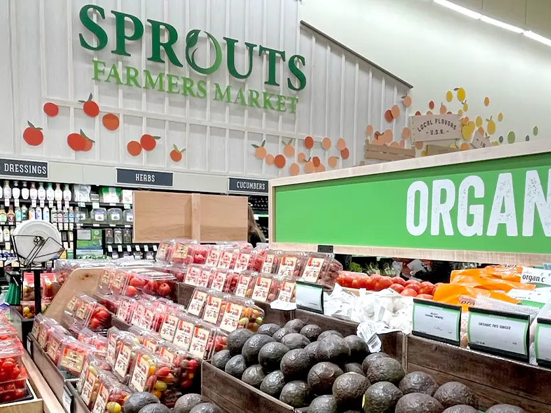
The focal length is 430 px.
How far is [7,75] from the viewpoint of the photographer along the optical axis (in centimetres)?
571

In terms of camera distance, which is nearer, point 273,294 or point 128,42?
point 273,294

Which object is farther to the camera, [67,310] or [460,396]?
[67,310]

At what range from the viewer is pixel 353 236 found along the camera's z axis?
1429 millimetres

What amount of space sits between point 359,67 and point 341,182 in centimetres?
776

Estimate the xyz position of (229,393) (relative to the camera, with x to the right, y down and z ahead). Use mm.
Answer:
(-135, 553, 1281)

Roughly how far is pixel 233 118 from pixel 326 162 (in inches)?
82.2

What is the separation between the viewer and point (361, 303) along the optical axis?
56.0 inches

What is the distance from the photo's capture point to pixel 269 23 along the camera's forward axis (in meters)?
7.70

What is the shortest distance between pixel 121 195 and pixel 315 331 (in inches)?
222

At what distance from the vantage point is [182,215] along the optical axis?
3.39m

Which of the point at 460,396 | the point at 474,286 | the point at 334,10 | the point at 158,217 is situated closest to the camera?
the point at 460,396

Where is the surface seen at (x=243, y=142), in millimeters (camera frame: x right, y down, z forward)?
(-565, -1111, 7513)

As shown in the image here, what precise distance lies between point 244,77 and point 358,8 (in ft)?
9.39

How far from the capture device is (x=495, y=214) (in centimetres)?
103

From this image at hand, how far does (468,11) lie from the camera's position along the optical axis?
921 cm

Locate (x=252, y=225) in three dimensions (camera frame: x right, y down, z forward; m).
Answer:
(-0.26, 0.21, 4.80)

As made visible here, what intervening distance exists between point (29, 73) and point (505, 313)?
259 inches

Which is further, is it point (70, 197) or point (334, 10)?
point (334, 10)

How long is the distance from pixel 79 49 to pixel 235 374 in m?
6.21

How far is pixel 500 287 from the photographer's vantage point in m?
1.38

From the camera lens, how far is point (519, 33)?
10379 millimetres

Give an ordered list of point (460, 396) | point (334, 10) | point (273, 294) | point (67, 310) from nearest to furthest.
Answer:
point (460, 396) < point (273, 294) < point (67, 310) < point (334, 10)
